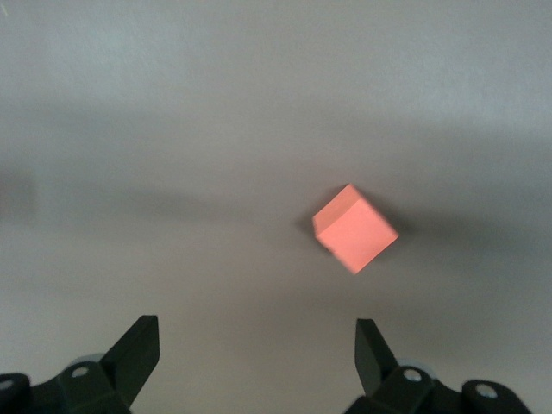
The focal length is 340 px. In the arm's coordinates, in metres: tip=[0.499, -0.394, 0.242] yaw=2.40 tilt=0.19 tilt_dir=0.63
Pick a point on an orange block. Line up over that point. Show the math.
Orange block: at (354, 228)
Where the gripper would land: (277, 207)
Gap right in the picture ≈ 0.079 m
Gap up in the picture ≈ -0.003 m
Picture right, in the arm's axes = (cos(yaw), sin(yaw)) = (cos(2.40), sin(2.40)) = (-0.737, 0.675)
Picture up, in the arm's axes = (-sin(yaw), cos(yaw)) = (-0.675, -0.737)
Move = gap right · picture right + gap up · picture up = 0.079 · (-0.737, 0.675) + (-0.003) · (-0.675, -0.737) = (-0.056, 0.056) m
New position = tip + move = (0.499, -0.394) + (-0.056, 0.056) = (0.443, -0.338) m
Distance to move = √((-0.056)² + 0.056²) = 0.079 m
Lined up to begin with (within 0.02 m)? 0.079 ≥ 0.02, so no
